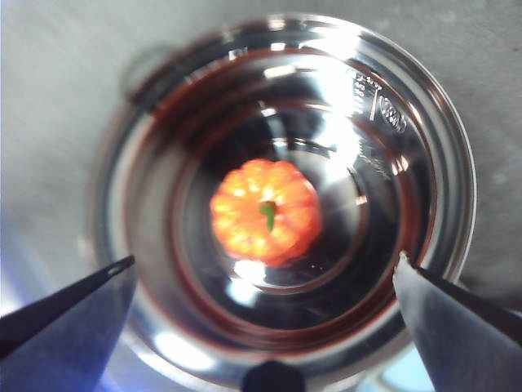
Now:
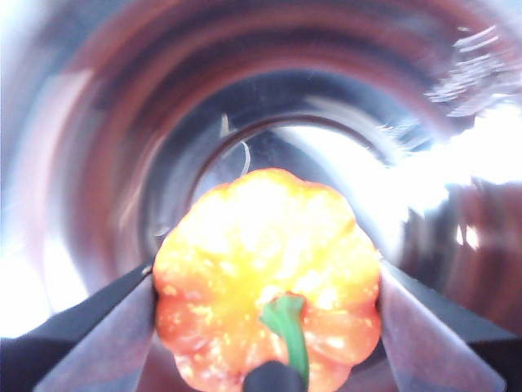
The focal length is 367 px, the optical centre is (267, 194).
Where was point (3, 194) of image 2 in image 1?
[110, 190]
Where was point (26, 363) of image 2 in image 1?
on the gripper
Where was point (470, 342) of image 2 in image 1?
on the gripper
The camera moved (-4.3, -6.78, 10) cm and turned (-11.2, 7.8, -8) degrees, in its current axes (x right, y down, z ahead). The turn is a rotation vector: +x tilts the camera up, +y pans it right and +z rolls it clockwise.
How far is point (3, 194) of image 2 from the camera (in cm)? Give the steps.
In image 1: (110, 190)
Lens distortion: small
Without the rotation = (110, 190) rotated by (11.2, -7.8, 8) degrees = (49, 86)
Parallax in y = 86 - 194 = -108 px
Pixels from centre = 86 - 194 = -108 px
Depth = (focal length × move down - pixels from centre × move ahead) / parallax = (367 × (-6.78) - (-108) × 10) / (-108) = (-2488.26 - (-1080)) / (-108) = -1408.26 / (-108) = 13.0 cm
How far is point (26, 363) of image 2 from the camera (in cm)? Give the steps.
In image 1: it moves with the camera, so can't triangulate
Depth ≈ 6.5 cm
